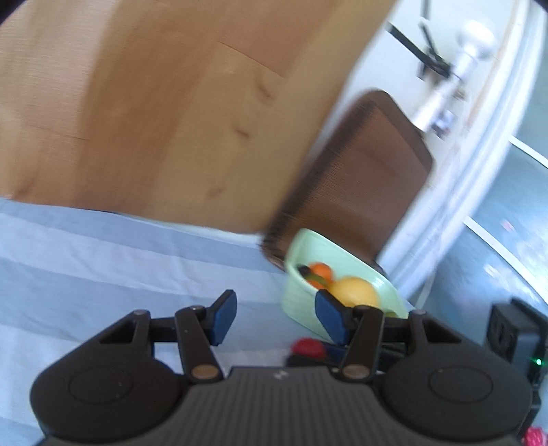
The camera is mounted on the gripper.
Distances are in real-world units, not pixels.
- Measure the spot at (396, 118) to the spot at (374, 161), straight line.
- 3.2 inches
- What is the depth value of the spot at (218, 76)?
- 8.8 inches
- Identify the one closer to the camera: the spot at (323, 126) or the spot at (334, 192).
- the spot at (323, 126)
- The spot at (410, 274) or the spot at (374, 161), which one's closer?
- the spot at (374, 161)
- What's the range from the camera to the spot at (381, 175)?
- 16.5 inches
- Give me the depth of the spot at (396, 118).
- 13.4 inches
